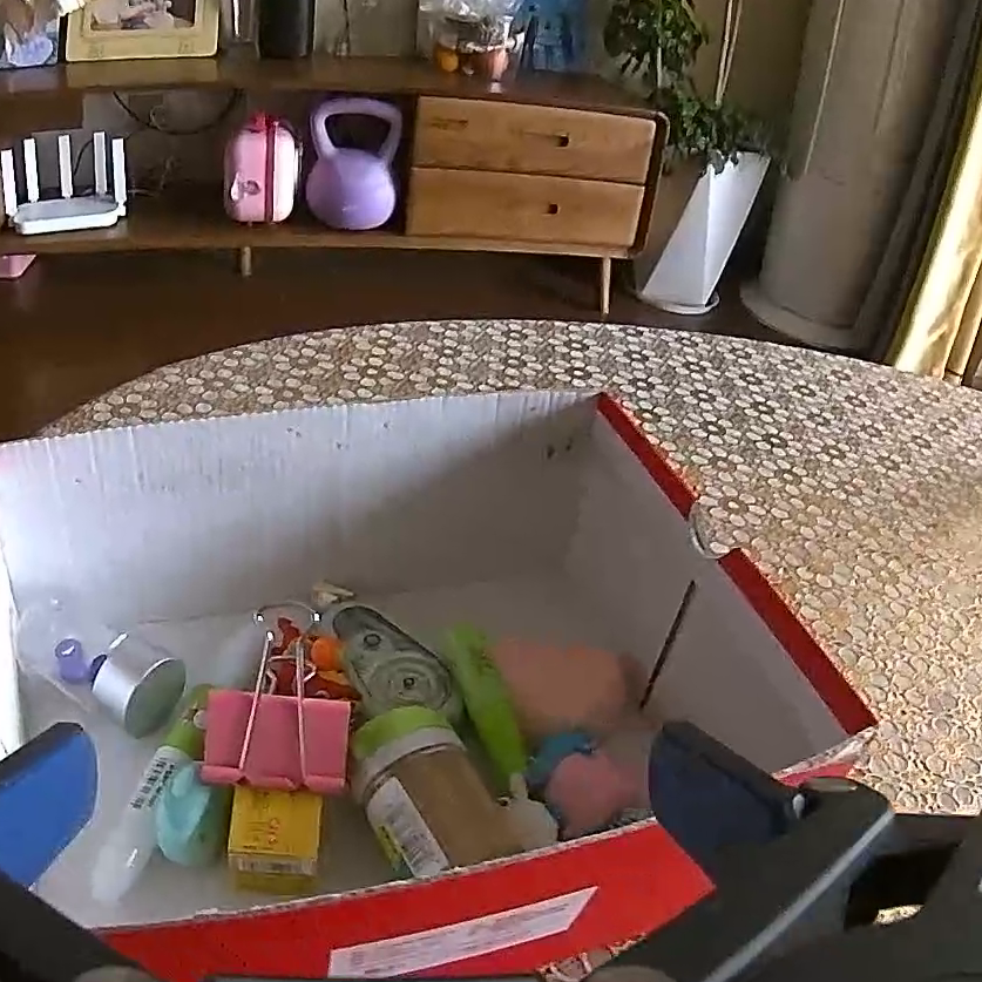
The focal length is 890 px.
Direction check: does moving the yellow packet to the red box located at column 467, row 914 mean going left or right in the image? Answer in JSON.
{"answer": "right"}
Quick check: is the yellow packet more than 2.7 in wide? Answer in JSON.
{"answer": false}
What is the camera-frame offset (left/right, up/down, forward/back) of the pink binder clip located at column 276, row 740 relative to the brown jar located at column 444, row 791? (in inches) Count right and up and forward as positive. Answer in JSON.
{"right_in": -2.3, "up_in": 0.7, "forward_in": 0.1}
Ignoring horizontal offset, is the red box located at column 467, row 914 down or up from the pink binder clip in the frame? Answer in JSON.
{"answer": "down"}
